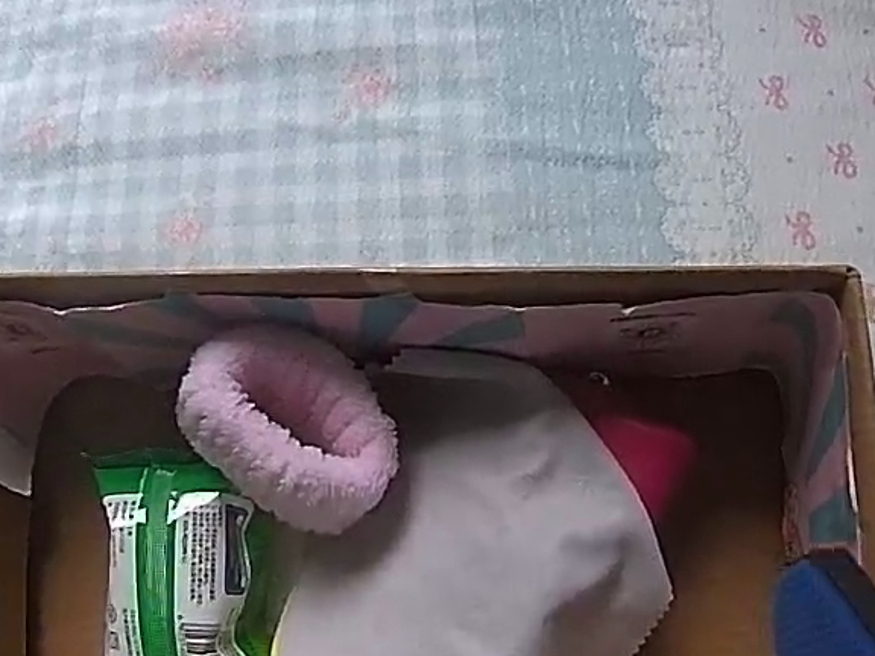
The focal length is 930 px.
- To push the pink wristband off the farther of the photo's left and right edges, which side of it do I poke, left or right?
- left
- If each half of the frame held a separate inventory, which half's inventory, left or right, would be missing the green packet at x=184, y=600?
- right
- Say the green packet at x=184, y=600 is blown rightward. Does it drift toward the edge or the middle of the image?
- the middle
